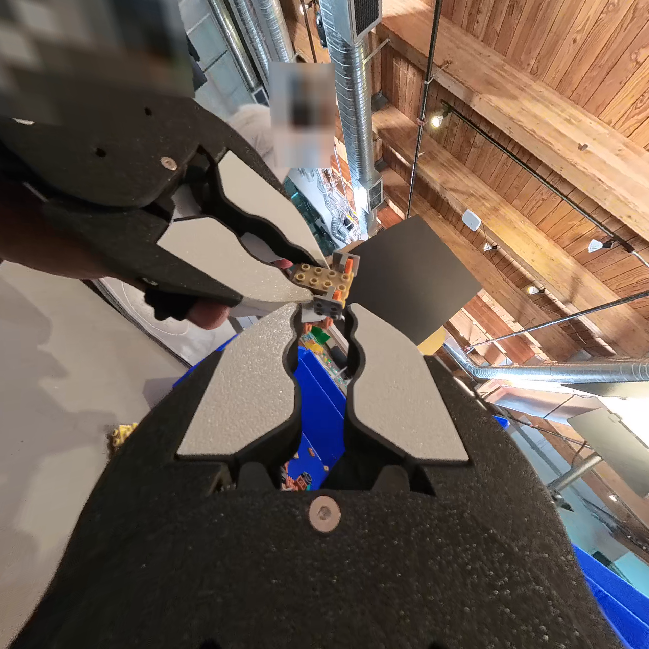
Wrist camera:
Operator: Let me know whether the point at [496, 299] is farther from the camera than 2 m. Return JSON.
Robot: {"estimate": true}
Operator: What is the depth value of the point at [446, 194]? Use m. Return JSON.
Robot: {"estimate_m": 3.56}
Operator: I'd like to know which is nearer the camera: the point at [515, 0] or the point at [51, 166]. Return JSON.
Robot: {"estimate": "point at [51, 166]"}
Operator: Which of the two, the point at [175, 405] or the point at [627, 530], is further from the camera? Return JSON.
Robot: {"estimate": "point at [627, 530]"}
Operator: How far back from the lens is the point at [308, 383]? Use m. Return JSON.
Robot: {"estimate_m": 0.51}
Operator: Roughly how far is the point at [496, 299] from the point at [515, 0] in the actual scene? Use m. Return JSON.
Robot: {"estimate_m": 3.27}
